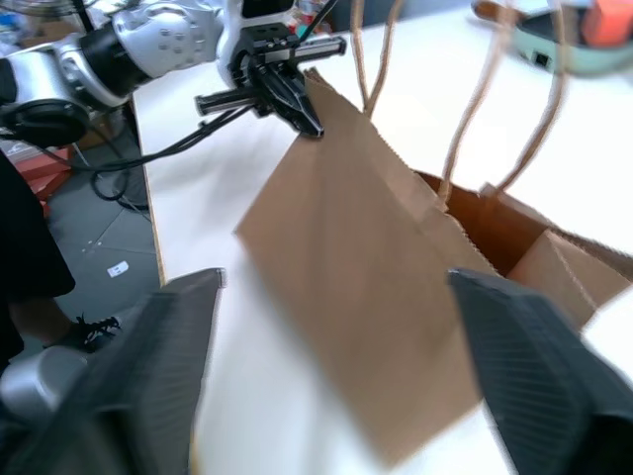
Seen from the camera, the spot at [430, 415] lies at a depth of 0.182 m.
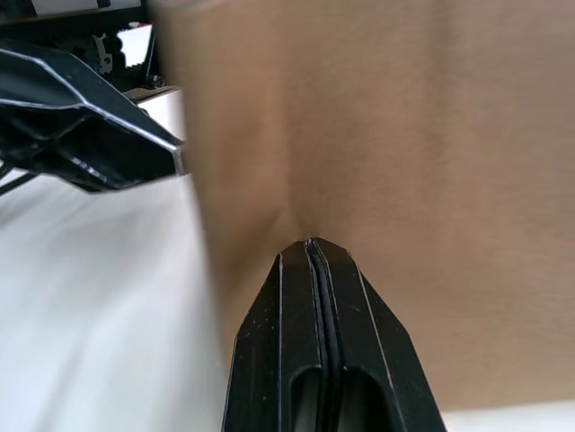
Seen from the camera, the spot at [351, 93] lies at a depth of 0.078 m.
